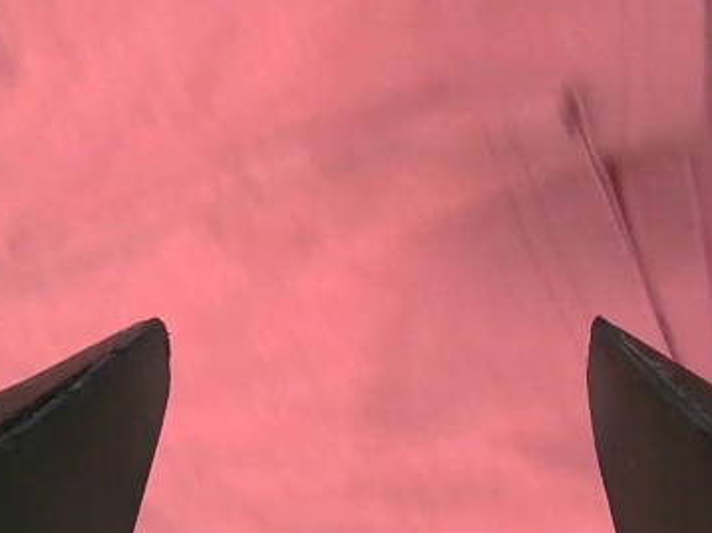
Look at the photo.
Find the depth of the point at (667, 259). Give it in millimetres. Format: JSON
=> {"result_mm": 209}
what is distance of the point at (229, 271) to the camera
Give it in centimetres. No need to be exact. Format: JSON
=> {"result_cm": 24}
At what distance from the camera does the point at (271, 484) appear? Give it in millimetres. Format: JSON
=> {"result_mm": 249}
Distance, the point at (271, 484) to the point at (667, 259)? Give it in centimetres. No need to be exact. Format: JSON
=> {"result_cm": 14}
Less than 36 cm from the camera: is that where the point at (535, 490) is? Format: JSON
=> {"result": true}
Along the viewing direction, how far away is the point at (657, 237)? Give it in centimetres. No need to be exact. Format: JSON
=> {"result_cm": 21}
